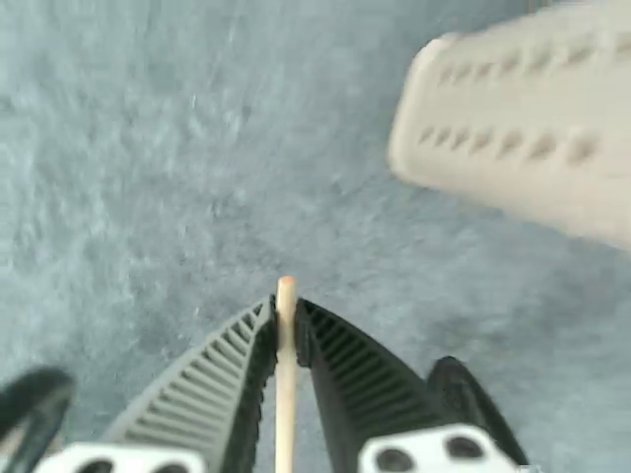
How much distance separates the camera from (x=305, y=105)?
0.746ft

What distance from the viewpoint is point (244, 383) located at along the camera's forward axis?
94mm

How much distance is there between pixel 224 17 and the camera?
209 millimetres

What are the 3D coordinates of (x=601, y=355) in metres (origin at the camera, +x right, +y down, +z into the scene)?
(0.206, 0.085, 0.320)

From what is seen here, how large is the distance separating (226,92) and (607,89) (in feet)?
0.53

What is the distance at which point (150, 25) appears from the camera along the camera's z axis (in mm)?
204

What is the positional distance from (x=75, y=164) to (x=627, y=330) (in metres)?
0.37

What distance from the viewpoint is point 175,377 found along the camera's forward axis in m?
0.10

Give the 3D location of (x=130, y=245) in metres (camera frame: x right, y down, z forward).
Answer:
(-0.094, 0.005, 0.230)

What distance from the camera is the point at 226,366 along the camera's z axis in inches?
3.90

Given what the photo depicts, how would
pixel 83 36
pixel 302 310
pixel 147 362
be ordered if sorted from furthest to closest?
pixel 147 362 → pixel 83 36 → pixel 302 310

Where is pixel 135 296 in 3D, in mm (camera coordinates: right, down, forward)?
(-95, 31, 237)

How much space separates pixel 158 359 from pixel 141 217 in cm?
8.1

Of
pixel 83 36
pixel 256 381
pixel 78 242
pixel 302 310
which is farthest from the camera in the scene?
pixel 78 242

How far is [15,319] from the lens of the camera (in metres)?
0.23

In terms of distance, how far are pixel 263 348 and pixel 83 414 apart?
0.19m

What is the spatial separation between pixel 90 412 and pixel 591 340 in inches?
12.86

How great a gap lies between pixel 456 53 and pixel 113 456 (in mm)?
201

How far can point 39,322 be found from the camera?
0.23 m

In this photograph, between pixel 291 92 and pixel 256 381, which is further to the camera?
pixel 291 92

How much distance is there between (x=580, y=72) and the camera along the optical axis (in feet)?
0.42

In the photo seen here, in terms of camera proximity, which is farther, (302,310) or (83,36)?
(83,36)
